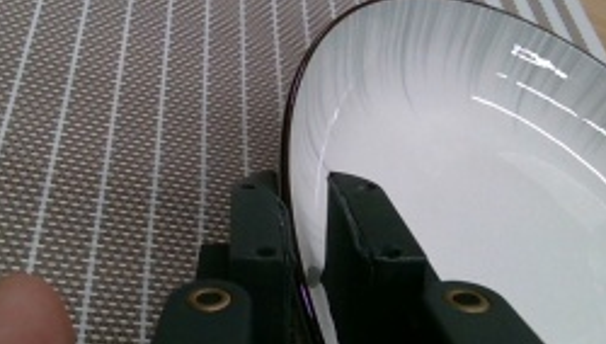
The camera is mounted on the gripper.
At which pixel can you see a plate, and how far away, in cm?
(519, 178), 19 cm

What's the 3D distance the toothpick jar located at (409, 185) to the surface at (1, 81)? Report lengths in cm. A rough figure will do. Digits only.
Not in frame

